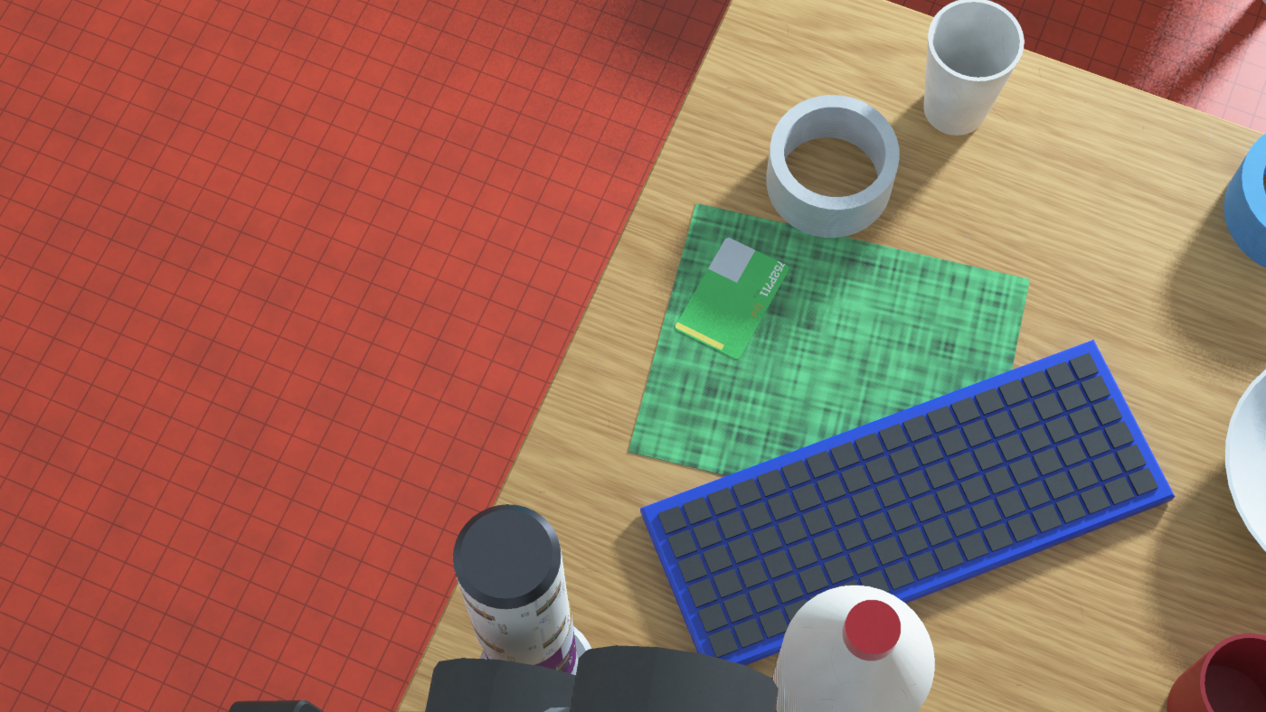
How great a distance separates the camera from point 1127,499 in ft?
4.45

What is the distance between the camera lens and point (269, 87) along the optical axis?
7.222ft

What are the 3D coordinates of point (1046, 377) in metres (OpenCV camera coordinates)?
(0.302, 0.015, 1.395)

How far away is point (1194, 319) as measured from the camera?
1.43 metres

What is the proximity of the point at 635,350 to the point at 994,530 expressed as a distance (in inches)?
11.50

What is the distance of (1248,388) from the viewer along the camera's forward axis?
136.0cm

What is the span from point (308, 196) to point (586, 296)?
1.103ft

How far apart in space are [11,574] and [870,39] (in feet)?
3.50

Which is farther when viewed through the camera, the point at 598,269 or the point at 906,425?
the point at 598,269

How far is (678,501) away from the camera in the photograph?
1.36 metres

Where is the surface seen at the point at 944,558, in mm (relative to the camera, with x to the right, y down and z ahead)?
(218, 142, 1341)

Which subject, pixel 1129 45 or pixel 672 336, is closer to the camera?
pixel 672 336

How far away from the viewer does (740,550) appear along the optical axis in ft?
4.41

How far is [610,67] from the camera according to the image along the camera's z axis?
2209mm

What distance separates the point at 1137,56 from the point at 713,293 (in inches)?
38.70

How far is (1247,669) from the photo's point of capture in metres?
1.31

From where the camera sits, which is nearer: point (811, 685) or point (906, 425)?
point (811, 685)
